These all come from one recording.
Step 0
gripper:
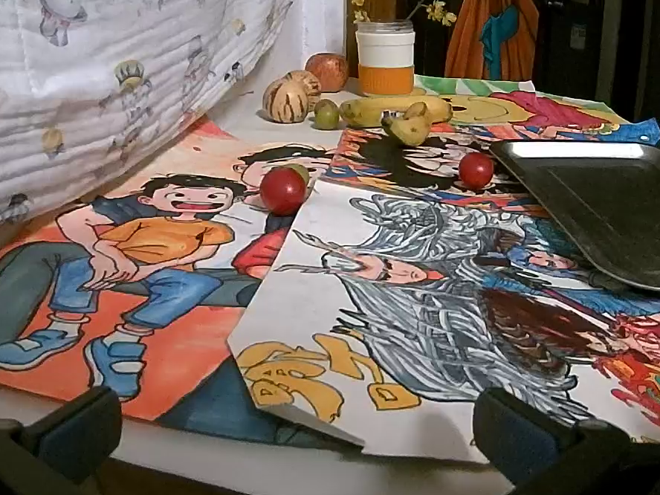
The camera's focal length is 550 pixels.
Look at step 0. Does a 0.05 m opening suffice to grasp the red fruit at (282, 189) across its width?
Yep

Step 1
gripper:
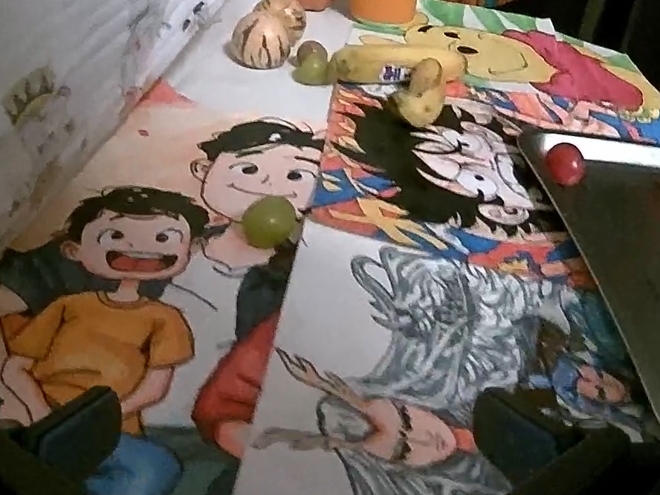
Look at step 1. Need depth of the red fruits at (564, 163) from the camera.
That's 0.358 m.

